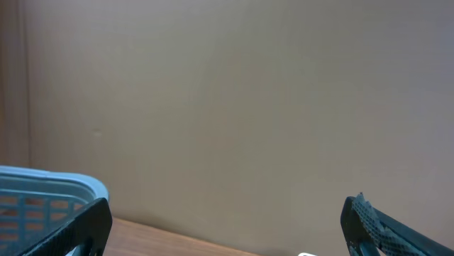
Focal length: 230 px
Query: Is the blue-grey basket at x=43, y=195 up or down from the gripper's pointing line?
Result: Down.
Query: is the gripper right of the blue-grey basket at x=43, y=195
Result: Yes.
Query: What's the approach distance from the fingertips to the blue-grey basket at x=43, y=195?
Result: 20.5 centimeters.
